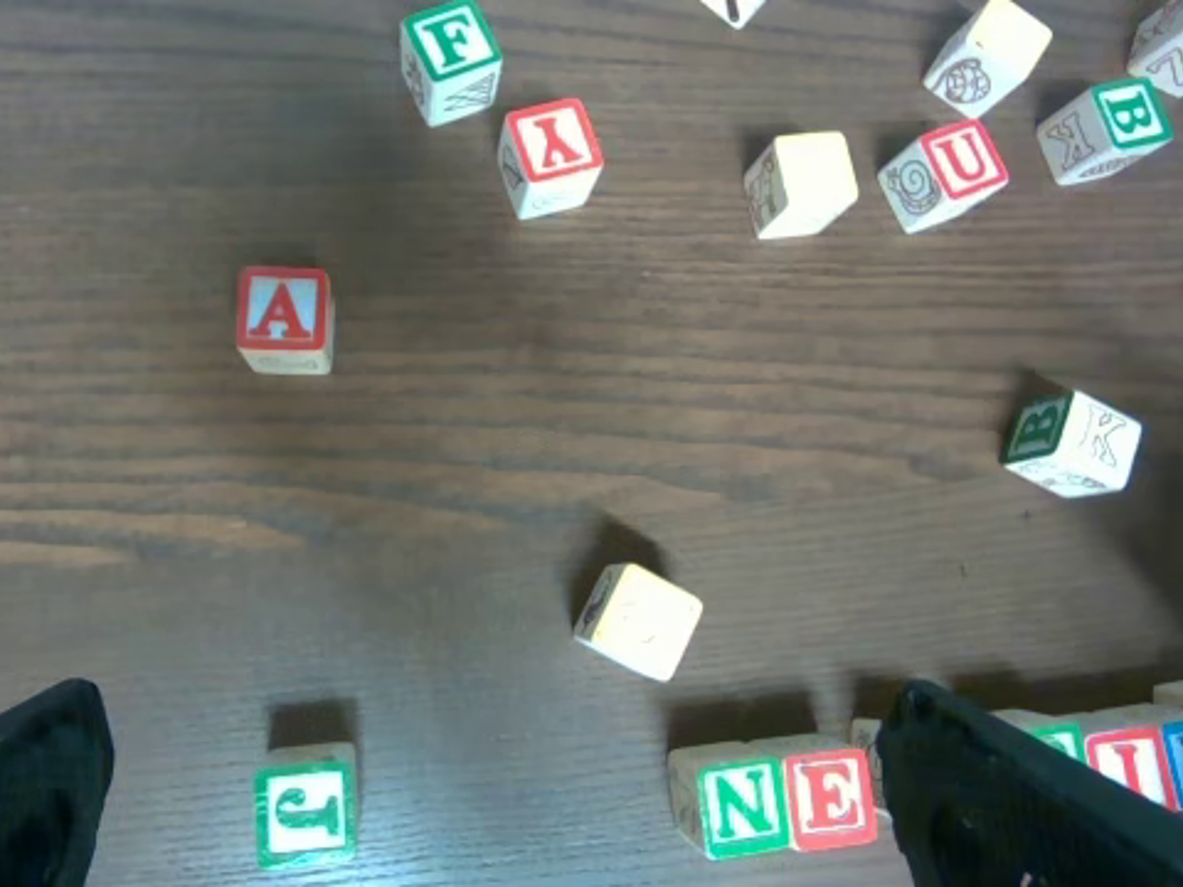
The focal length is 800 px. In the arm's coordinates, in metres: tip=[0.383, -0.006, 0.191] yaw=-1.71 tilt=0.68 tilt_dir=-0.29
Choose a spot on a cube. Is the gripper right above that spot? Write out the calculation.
Cube: pixel (550, 156)
Where the gripper would land: (413, 654)
Offset right in the picture ≈ 0.043 m
Offset up in the picture ≈ 0.181 m
Picture right, in the arm's axes = (cos(yaw), sin(yaw)) = (cos(-1.71), sin(-1.71)) = (-0.139, -0.990)
Picture up, in the arm's axes = (-sin(yaw), cos(yaw)) = (0.990, -0.139)
Move = offset right × picture right + offset up × picture up = 0.043 × (-0.139, -0.990) + 0.181 × (0.990, -0.139) = (0.173, -0.068) m
Target = tip + move = (0.383, -0.006) + (0.173, -0.068) = (0.556, -0.074) m
Length of the move = √(0.173² + (-0.068)²) = 0.186 m
Lined up (within 0.02 m)? 0.186 ≥ 0.02, so no
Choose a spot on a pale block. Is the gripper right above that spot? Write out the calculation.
Pale block: pixel (804, 188)
Where the gripper would land: (413, 654)
Offset right in the picture ≈ 0.142 m
Offset up in the picture ≈ 0.175 m
Picture right, in the arm's axes = (cos(yaw), sin(yaw)) = (cos(-1.71), sin(-1.71)) = (-0.139, -0.990)
Picture up, in the arm's axes = (-sin(yaw), cos(yaw)) = (0.990, -0.139)
Move = offset right × picture right + offset up × picture up = 0.142 × (-0.139, -0.990) + 0.175 × (0.990, -0.139) = (0.154, -0.165) m
Target = tip + move = (0.383, -0.006) + (0.154, -0.165) = (0.537, -0.171) m
Length of the move = √(0.154² + (-0.165)²) = 0.226 m
Lined up (within 0.02 m)? 0.226 ≥ 0.02, so no
